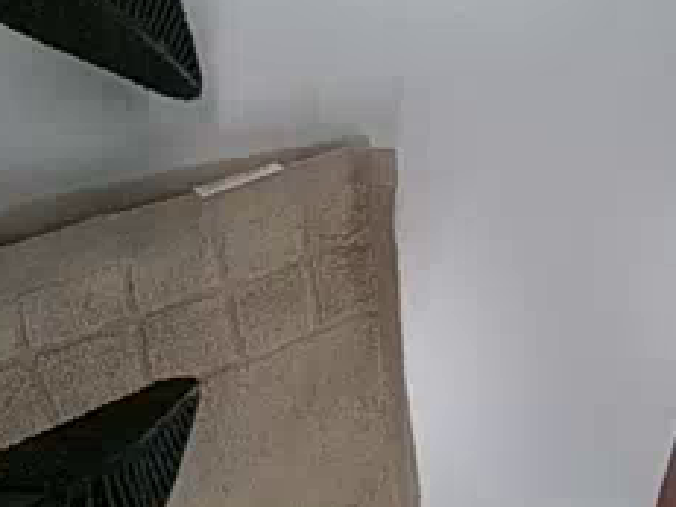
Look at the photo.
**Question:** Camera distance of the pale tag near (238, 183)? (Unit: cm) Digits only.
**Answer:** 21.4

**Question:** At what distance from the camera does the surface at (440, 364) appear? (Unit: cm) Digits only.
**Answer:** 29.7

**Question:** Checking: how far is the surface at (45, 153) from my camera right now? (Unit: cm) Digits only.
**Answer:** 19.4

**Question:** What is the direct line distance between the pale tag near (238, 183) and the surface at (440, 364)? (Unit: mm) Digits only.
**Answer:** 138

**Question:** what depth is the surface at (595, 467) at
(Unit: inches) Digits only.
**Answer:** 15.7

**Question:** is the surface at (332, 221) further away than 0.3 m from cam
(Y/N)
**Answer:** N.

